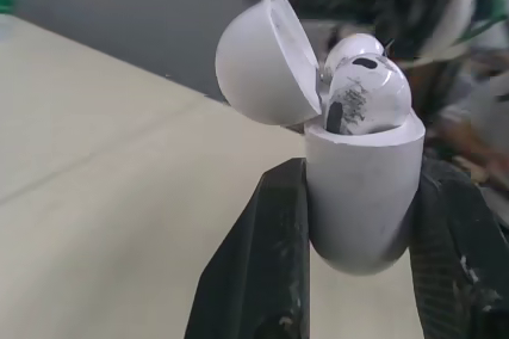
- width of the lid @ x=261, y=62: 18 mm
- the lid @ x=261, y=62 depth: 75 mm
